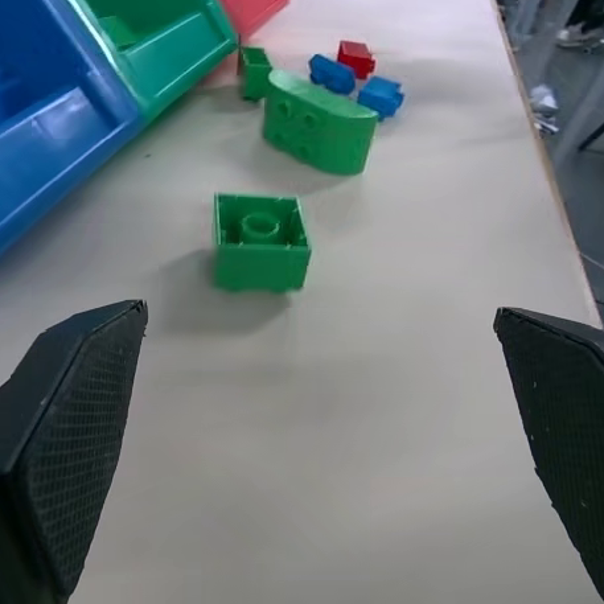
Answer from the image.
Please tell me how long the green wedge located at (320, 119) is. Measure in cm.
That's around 6 cm.

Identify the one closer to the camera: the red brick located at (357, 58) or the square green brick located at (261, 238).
The square green brick is closer to the camera.

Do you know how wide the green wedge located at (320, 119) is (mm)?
35 mm

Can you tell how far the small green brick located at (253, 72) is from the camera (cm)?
About 29 cm.

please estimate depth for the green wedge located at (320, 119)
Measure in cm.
It's 24 cm away.

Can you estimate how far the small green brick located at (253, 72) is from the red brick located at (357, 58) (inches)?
About 4 in, straight-line.

